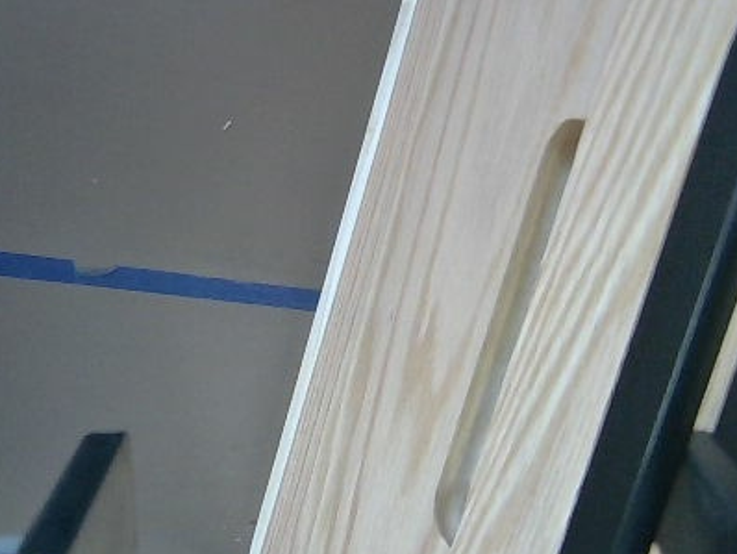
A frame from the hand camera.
Input: Tell me the distance between the camera and the surface at 686,289. Give it in centimeters. Roughly is fine. Digits only.
Output: 13
Input: please estimate depth for the surface at 10,378
Give it in centimeters. Roughly is fine. Digits only.
Output: 35
Input: Can you measure the surface at 695,206 to the surface at 187,191? Give it in centimeters. Roughly is fine. Digits only.
Output: 26
Input: What's the additional depth of the surface at 187,191 compared with the surface at 565,284? Give it in centimeters. Roughly is fine. Digits only.
Output: 14
Input: Looking at this photo, what's the depth of the surface at 493,236? Give it in centimeters. Roughly is fine. Digits only.
Output: 26
